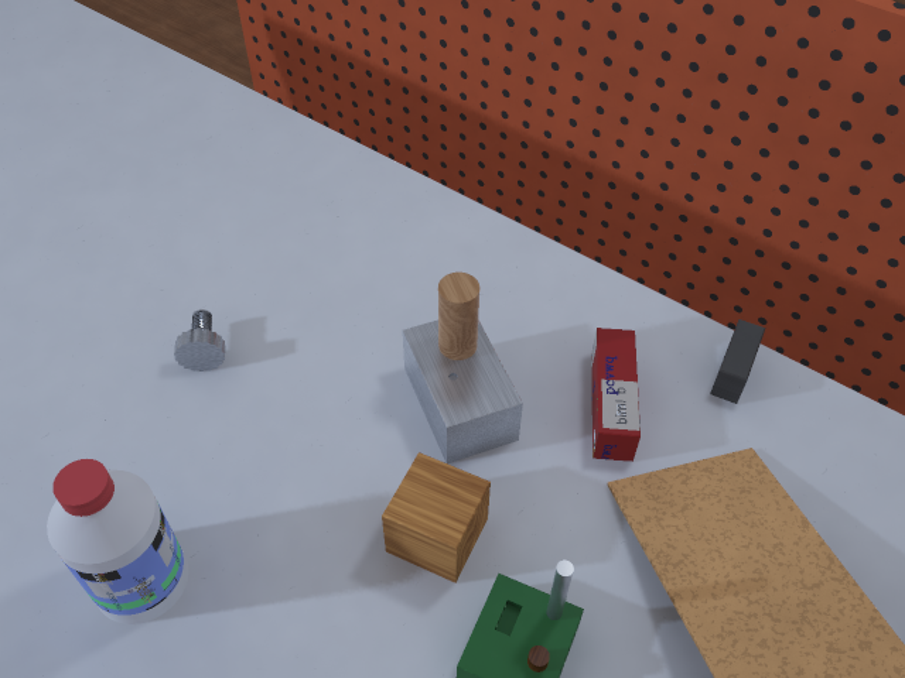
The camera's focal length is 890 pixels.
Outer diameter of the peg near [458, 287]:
29 millimetres
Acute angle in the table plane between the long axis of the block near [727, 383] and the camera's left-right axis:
64 degrees
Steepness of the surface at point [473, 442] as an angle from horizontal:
90 degrees
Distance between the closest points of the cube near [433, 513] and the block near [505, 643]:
27 millimetres
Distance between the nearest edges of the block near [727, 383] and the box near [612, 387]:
62 millimetres
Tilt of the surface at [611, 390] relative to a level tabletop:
0 degrees
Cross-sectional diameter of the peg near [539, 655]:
13 millimetres
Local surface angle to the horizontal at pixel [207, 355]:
90 degrees
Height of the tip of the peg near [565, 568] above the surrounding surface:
65 millimetres
